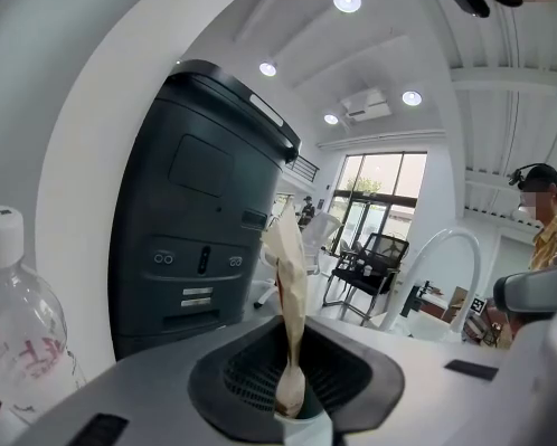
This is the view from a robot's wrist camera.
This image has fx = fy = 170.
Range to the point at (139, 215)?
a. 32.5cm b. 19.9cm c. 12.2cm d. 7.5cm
a.
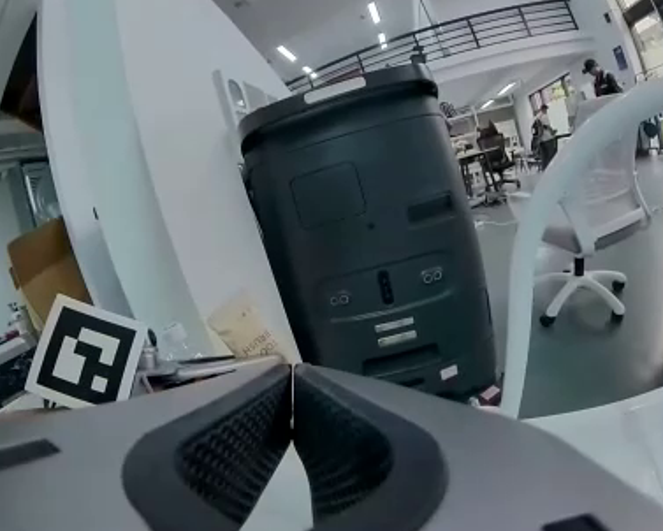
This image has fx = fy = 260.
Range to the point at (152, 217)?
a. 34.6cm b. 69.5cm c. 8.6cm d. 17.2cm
a.
